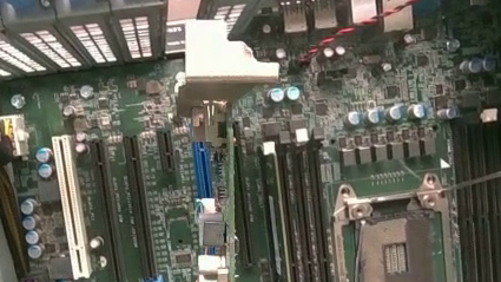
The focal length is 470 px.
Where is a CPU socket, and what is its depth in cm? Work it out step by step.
Location: (391, 240)
Edge pixels: (336, 263), (451, 251)
Apparent size = √((451 − 336)² + (263 − 251)²) = 116 px
Real size ≈ 7.6 cm
Distance from the camera = focal length × real size ÷ apparent size = 470 × 7.6 ÷ 116 = 30.8 cm
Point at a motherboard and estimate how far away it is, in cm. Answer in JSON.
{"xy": [368, 257], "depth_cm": 29.5}
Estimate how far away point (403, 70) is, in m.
0.29
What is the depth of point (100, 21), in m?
0.18
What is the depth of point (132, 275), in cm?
29.1
